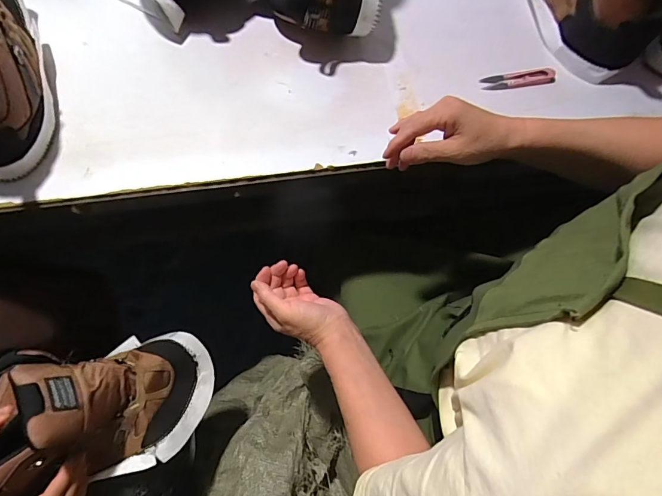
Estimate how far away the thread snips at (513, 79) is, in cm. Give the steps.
Edge pixels: (480, 85), (555, 74)
Actual span ~ 10.4 cm
Span in pixels = sqrt((555 - 480)**2 + (85 - 74)**2) = 76 px
Focal length ~ 400 px
Depth = focal length * actual span / span in pixels = 400 * 10.4 / 76 = 54.7 cm
